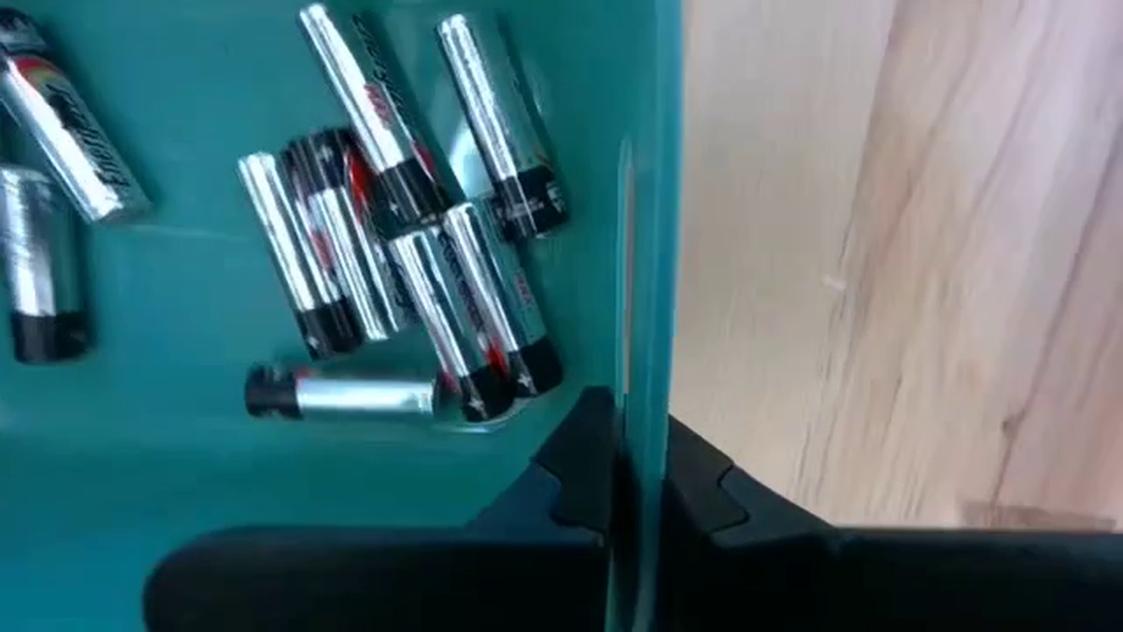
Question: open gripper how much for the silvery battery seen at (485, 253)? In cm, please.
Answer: 1.2 centimetres

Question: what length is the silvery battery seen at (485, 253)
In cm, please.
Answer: 4.5 centimetres

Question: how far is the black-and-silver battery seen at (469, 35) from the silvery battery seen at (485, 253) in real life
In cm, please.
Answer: 4.5 centimetres

